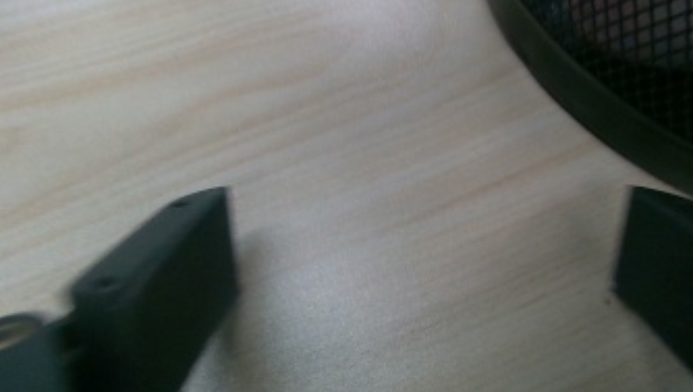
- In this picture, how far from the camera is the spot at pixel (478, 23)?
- 137 millimetres, roughly.
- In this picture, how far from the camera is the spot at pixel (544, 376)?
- 98 millimetres, roughly.
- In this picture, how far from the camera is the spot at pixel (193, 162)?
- 124 millimetres, roughly.
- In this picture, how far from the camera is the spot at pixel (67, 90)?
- 137 millimetres, roughly.
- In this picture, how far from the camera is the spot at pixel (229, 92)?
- 133 millimetres, roughly.
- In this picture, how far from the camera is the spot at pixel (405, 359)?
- 102 millimetres, roughly.
